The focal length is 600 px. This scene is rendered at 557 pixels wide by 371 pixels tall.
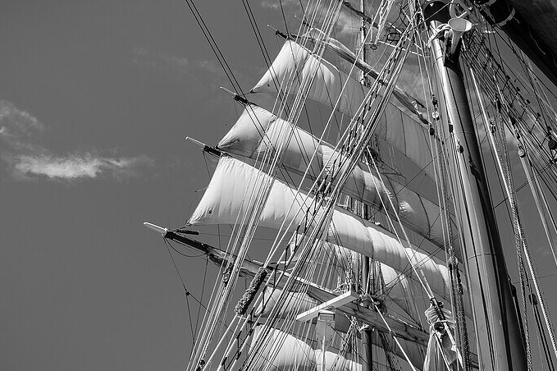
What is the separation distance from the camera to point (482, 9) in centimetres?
723

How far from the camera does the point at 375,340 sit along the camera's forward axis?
24368 millimetres

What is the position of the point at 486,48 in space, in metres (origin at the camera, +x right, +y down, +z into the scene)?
(2.99, -1.98, 8.47)

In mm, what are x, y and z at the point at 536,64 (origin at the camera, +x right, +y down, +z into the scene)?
(3358, -1585, 7579)

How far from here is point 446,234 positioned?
266 inches

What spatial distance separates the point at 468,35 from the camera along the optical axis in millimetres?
8027

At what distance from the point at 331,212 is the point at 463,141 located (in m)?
2.73

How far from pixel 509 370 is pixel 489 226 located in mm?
1468

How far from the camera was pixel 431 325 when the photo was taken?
1144cm

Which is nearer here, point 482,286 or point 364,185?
point 482,286

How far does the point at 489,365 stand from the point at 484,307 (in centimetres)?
52

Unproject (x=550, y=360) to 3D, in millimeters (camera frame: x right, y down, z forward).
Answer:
(2732, 1767, 5761)

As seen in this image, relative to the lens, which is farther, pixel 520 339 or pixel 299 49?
pixel 299 49

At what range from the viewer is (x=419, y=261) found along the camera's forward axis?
2426 cm

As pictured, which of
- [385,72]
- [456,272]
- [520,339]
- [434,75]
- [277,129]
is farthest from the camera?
[277,129]

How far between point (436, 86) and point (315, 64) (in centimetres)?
1844

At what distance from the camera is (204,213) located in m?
24.1

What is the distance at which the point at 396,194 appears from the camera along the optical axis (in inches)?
1038

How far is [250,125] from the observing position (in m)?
25.7

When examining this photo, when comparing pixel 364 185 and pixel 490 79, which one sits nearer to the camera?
pixel 490 79

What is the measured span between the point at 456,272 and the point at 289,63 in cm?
2152

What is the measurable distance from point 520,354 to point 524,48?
13.5ft

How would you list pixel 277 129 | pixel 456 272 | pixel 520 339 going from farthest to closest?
pixel 277 129, pixel 456 272, pixel 520 339
